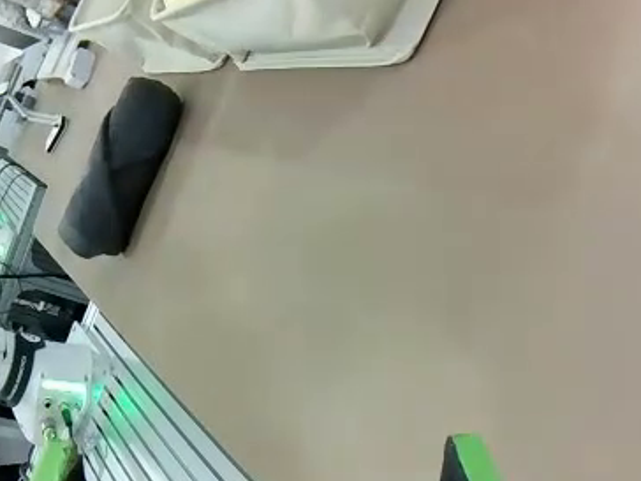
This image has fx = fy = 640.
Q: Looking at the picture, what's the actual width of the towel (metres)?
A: roughly 0.080 metres
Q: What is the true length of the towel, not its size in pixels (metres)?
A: Approximately 0.228 metres.
